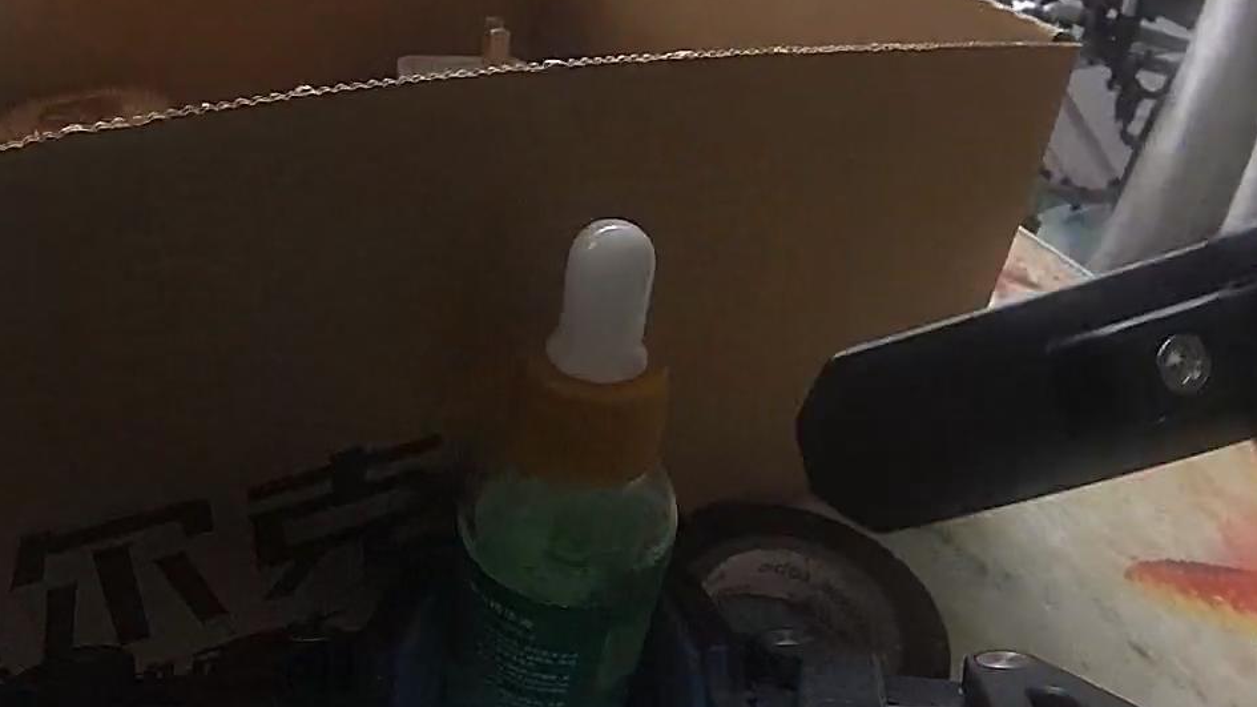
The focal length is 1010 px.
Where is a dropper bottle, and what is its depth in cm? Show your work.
Position in the image: (565, 530)
Edge pixels: (490, 470), (675, 518)
Apparent span = sqrt((675 - 490)^2 + (518 - 470)^2) = 191 px
Physical span: about 2.5 cm
Depth = focal length * physical span / apparent span = 1010 * 2.5 / 191 = 13.2 cm
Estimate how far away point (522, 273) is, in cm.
13.2
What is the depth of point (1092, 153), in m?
1.10
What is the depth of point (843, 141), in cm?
15.4
